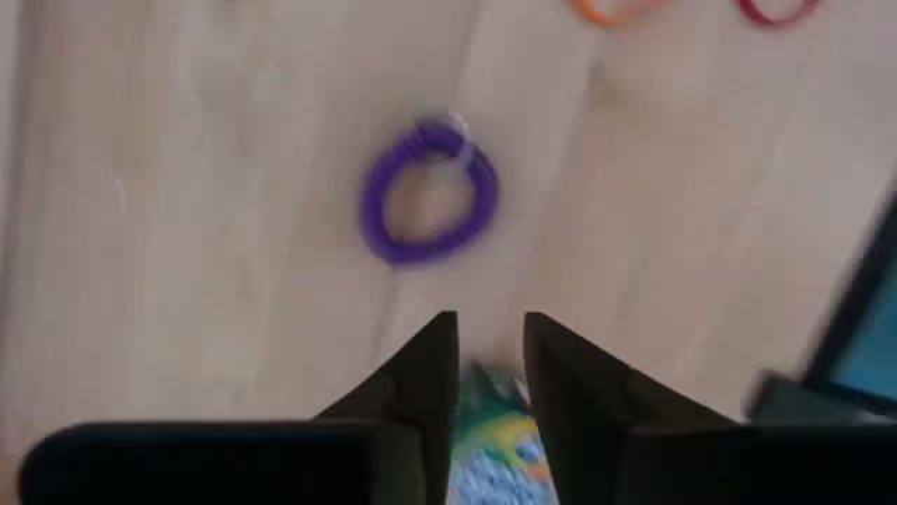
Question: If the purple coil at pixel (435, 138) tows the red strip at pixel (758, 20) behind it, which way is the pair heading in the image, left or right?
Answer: Left.

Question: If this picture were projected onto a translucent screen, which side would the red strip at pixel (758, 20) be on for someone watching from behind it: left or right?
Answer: Left.

